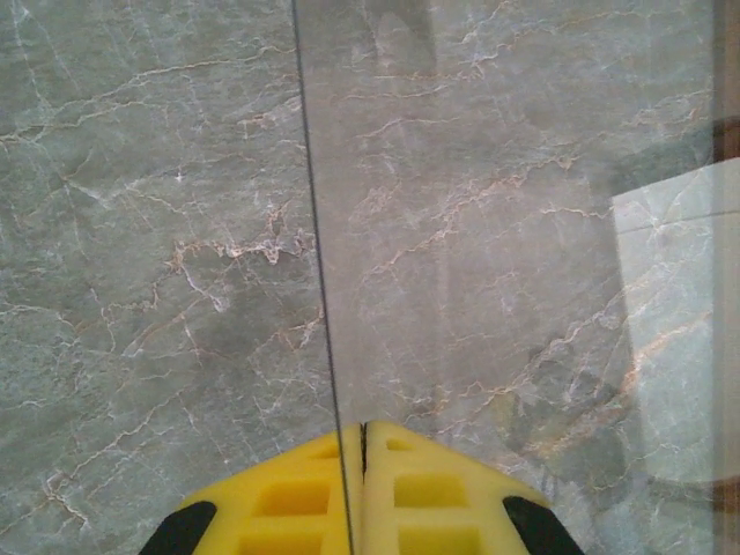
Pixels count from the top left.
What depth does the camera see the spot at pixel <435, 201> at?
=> Approx. 17.7 cm
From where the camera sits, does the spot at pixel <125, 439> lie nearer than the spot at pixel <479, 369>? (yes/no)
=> Yes
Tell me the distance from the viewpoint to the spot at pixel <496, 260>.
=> Approx. 18.3 cm
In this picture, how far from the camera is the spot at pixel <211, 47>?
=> Approx. 15.8 cm
